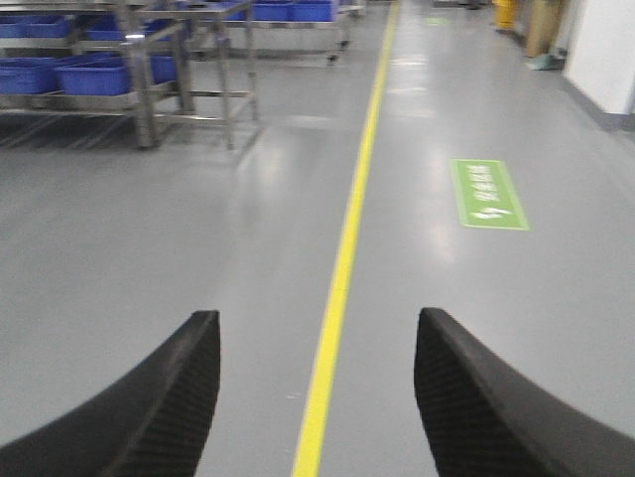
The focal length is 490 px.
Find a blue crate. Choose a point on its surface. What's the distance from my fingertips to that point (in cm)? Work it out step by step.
Where the fingertips would meet: pixel (317, 344), depth: about 12.0 cm
Blue crate: pixel (106, 77), depth: about 272.6 cm
Forward = object depth - fingertip depth = 272.6 - 12.0 = 260.6 cm
Right of the fingertips: about -116.2 cm
Down from the fingertips: about -83.1 cm
Distance = sqrt(forward^2 + right^2 + down^2) = sqrt(260.6^2 + (-116.2)^2 + (-83.1)^2) = 297.2 cm
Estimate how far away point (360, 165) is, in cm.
275.4
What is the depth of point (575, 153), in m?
2.841
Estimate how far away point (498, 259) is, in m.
1.952
